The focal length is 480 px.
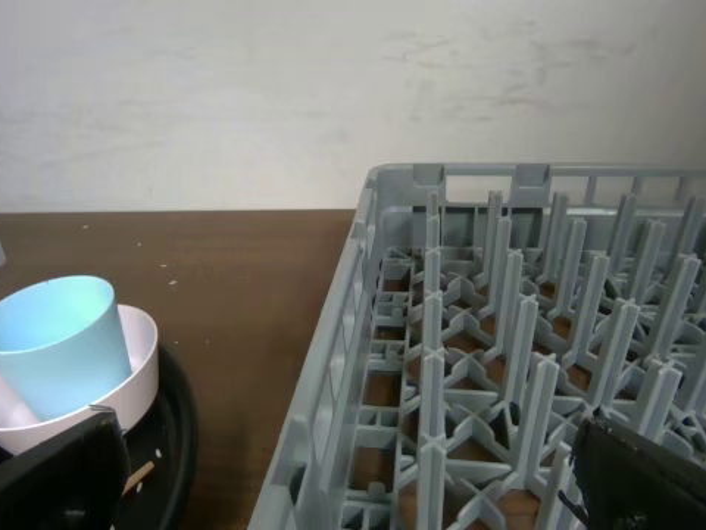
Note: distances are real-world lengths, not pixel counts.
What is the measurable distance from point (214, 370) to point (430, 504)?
0.733ft

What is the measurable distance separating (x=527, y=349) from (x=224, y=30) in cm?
48.4

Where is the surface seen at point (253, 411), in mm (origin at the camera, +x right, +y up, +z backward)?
(-68, -100, -327)

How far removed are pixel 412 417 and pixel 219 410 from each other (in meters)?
0.13

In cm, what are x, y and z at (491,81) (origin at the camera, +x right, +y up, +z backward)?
(15.9, 21.0, -54.6)

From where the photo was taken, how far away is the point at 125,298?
46.2cm

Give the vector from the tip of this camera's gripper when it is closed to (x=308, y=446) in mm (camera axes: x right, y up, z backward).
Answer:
(-17, -38, -97)

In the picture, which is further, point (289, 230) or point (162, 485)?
point (289, 230)

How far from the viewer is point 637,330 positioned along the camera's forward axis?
0.36 metres

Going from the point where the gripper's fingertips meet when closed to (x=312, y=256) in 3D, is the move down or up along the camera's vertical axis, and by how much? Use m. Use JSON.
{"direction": "up", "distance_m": 0.043}

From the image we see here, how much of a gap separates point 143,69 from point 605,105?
54.7 cm

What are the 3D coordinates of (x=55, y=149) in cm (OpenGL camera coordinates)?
(-39.9, 15.5, -63.2)

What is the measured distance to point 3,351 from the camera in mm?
276

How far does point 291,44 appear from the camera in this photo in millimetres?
545

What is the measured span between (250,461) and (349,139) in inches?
16.29

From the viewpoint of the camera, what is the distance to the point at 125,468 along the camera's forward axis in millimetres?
97

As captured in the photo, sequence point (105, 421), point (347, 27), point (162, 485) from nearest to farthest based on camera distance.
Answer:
1. point (105, 421)
2. point (162, 485)
3. point (347, 27)

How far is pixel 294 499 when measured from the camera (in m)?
0.18

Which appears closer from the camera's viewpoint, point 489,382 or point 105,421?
point 105,421

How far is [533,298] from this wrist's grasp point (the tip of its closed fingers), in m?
0.20

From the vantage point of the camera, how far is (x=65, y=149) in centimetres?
63.0

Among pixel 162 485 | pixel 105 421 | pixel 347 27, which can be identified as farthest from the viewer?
pixel 347 27

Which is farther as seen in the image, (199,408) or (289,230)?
(289,230)

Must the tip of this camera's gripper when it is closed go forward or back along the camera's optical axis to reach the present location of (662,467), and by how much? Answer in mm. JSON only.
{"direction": "back", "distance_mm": 23}

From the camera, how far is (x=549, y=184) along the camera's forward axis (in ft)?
1.44

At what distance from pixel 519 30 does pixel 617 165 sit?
0.19 m

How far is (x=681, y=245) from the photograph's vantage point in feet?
1.32
